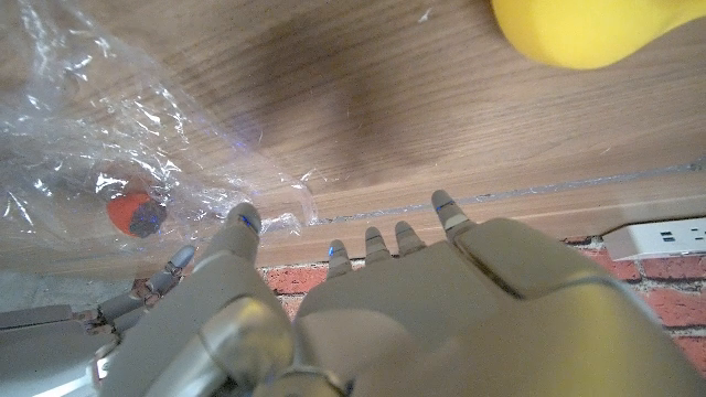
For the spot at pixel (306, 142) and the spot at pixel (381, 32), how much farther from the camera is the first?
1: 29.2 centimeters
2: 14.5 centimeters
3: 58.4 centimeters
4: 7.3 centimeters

4

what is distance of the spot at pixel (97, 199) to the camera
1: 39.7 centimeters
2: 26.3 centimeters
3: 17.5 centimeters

2

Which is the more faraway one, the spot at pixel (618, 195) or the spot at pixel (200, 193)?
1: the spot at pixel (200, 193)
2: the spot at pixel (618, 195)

2

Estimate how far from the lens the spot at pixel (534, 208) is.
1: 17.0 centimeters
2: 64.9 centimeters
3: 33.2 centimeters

3

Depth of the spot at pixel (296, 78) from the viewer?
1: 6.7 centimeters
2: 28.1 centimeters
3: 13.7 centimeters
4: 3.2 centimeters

3

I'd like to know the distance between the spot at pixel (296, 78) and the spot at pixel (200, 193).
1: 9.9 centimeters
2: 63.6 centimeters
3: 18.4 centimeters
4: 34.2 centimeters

3

